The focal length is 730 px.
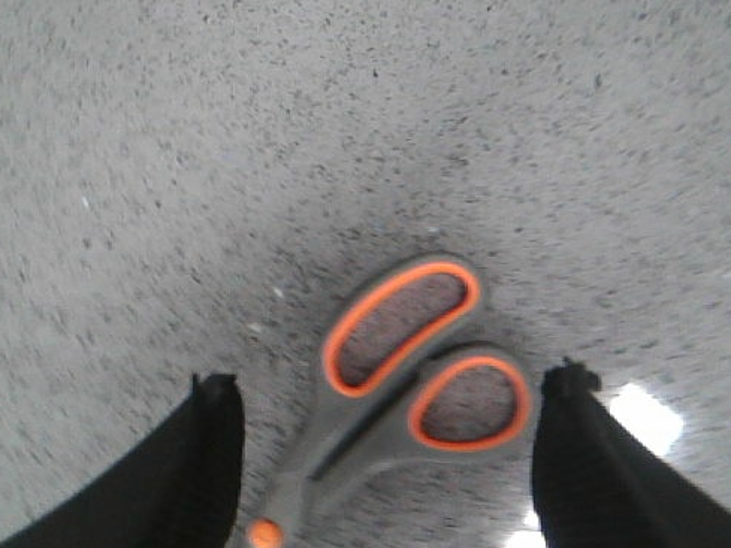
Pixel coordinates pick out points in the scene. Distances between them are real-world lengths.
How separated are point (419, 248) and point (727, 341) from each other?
0.120m

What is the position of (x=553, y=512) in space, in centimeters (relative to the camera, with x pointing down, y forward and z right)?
(3.4, 10.8, 2.7)

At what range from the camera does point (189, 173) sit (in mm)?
306

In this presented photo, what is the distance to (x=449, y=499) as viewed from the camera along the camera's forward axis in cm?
27.5

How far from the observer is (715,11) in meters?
0.296

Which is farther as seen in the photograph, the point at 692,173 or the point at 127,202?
the point at 127,202

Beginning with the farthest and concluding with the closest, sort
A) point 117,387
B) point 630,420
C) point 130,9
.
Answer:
1. point 130,9
2. point 117,387
3. point 630,420

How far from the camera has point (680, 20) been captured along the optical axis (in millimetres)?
297

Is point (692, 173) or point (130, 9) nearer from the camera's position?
point (692, 173)

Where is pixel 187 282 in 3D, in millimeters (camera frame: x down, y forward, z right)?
(3, 298, -71)

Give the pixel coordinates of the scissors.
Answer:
[401,380]

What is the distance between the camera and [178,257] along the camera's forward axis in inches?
11.83

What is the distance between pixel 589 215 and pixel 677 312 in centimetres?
4.9

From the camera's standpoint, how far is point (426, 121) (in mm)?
300

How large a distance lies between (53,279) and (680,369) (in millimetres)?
246

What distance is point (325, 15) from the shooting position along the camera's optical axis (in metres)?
0.313

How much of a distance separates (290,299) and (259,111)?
0.081m

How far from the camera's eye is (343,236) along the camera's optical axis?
295 mm
